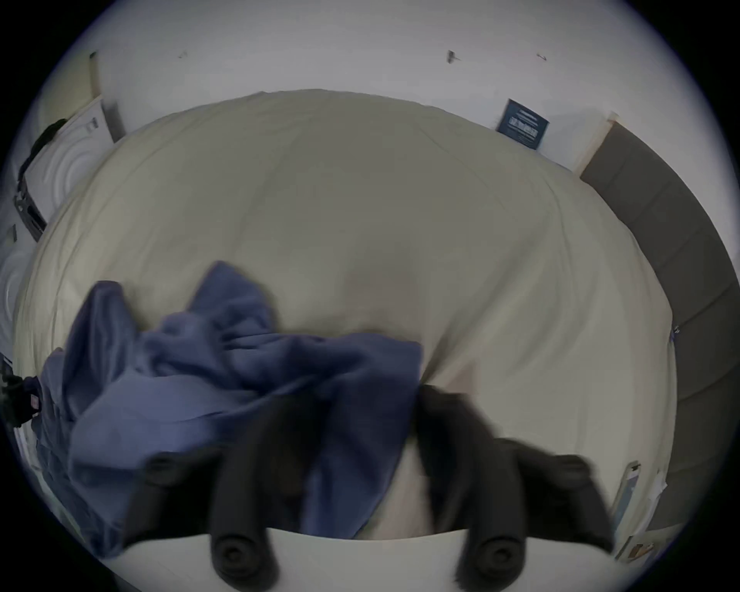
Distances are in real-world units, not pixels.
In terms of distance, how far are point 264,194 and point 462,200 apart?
0.574 ft

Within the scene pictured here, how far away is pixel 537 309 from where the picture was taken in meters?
0.135

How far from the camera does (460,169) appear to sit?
21.7cm

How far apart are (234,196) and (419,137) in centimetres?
25.5

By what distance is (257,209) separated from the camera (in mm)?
144

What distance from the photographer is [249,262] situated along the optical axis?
0.122 m

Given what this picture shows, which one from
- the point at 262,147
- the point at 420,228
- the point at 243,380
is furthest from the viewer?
the point at 262,147

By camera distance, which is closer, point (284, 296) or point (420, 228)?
point (284, 296)

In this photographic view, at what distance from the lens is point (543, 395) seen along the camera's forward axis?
0.105 m

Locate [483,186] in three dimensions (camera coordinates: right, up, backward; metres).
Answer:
(0.128, 0.124, -0.206)

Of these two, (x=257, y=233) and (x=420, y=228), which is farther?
(x=420, y=228)

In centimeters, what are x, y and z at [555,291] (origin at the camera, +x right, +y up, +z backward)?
(16.2, 0.4, -14.6)

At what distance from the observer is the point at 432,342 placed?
115mm

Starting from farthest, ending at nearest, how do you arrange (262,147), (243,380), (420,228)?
(262,147) > (420,228) > (243,380)

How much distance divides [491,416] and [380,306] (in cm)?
8.9

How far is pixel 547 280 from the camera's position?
5.92 inches

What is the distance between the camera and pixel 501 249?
0.157 meters

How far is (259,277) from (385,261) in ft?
0.255

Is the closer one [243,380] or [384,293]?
[243,380]

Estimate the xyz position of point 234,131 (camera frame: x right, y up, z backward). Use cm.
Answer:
(-20.5, 24.9, -22.5)

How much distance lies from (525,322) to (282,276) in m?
0.162

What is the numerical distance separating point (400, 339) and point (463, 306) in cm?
4.7

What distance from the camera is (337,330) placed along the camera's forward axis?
0.364ft
